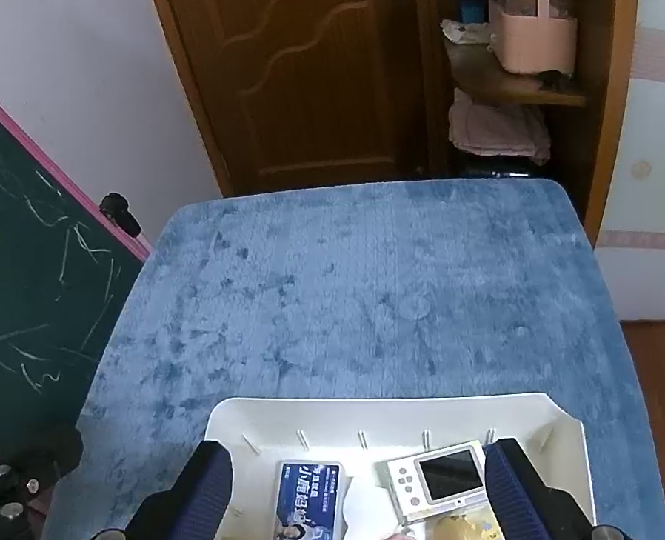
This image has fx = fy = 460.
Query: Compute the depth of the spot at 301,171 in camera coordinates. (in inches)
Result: It's roughly 67.7 in from the lens.
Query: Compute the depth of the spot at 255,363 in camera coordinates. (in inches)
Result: It's roughly 19.6 in from the lens.
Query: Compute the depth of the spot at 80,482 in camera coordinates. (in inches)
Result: It's roughly 16.6 in from the lens.
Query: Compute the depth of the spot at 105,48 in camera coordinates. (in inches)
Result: It's roughly 41.8 in from the lens.
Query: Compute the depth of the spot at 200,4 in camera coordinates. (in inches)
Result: It's roughly 50.4 in from the lens.
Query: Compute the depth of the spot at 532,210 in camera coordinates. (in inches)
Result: It's roughly 23.6 in from the lens.
